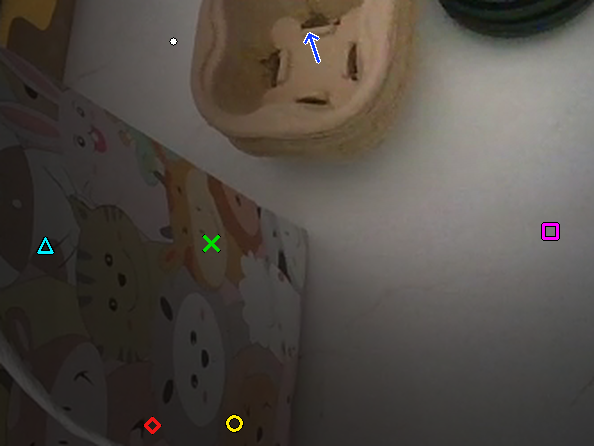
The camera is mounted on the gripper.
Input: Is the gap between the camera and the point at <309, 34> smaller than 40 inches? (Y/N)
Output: Y
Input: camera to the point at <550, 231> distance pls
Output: approx. 14.5 inches
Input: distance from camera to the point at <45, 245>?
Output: approx. 7.6 inches
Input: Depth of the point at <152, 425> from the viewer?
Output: approx. 9.0 inches
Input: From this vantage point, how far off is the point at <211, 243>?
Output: approx. 11.5 inches
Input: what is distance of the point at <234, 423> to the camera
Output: approx. 11.1 inches
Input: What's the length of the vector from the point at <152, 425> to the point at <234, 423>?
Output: approx. 2.4 inches
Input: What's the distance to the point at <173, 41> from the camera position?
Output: approx. 19.3 inches
